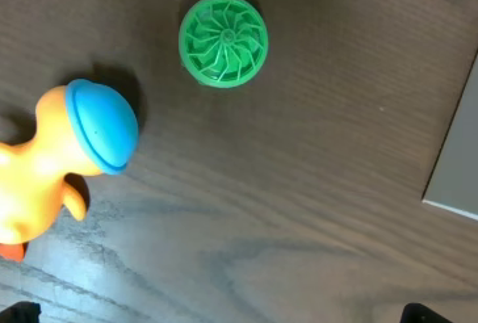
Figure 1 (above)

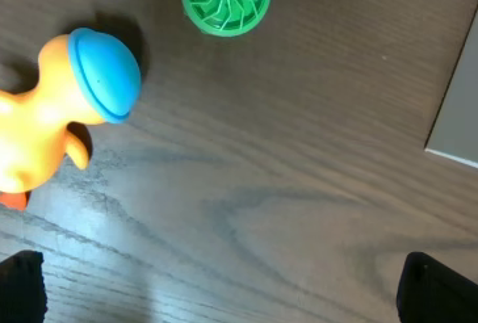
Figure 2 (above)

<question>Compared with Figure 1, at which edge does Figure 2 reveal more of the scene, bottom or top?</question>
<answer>Bottom.</answer>
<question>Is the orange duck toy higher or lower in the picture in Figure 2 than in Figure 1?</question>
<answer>Higher.</answer>
